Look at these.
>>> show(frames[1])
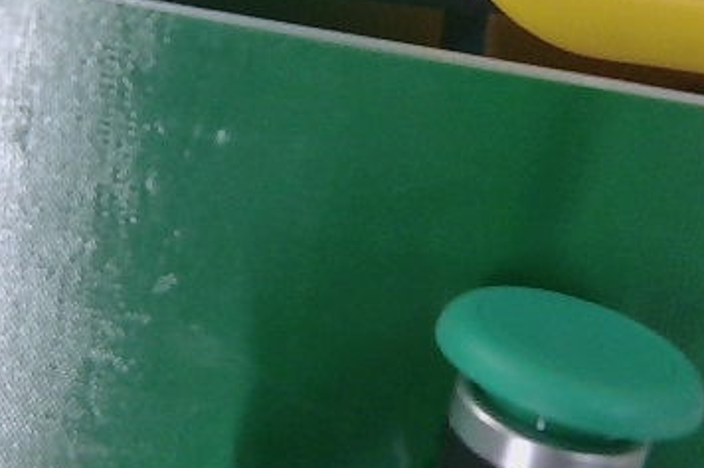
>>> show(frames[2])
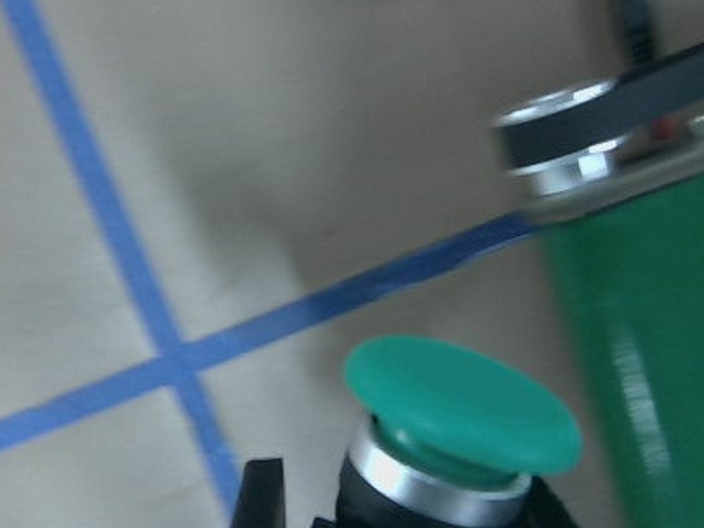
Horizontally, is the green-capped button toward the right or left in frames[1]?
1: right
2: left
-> 1
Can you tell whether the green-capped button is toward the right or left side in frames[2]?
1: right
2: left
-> 1
